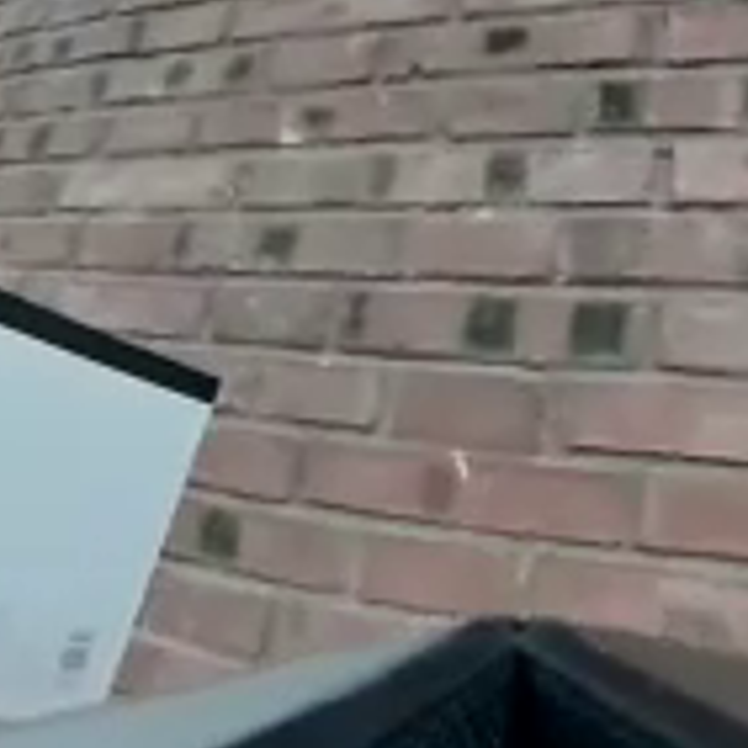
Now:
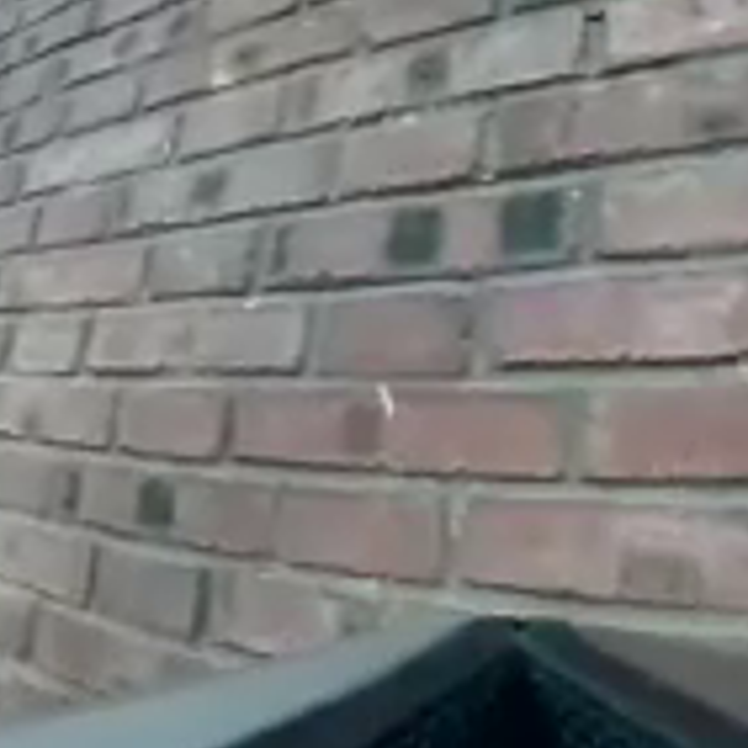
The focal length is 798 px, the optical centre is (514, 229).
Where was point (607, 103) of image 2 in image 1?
[671, 233]
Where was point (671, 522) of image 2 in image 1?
[707, 587]
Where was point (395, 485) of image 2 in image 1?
[467, 539]
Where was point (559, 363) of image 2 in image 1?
[619, 451]
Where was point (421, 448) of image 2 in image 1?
[493, 510]
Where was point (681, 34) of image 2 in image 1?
[738, 184]
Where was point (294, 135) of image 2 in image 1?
[368, 207]
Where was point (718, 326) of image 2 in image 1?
out of view
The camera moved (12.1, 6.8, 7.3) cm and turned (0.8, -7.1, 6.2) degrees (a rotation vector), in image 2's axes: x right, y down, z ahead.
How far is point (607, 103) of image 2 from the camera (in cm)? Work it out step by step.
Match in image 1: (671, 233)
Lens distortion: small
With the camera's turn undone = (671, 233) rotated by (-0.8, 7.1, -6.2) degrees = (777, 221)
Disparity in x = 777 − 607 = 170 px
Pixels from centre = 777 − 514 = 263 px
Depth = (focal length × move right − pixels from centre × move ahead) / disparity = (798 × 12.1 − 263 × 7.3) / 170 = (9655.8 − 1919.9) / 170 = 7735.9 / 170 = 45.5 cm
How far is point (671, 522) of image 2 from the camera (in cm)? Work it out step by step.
Match in image 1: (707, 587)
Lens distortion: too large to triangulate
Estimated depth ≈ 36.1 cm
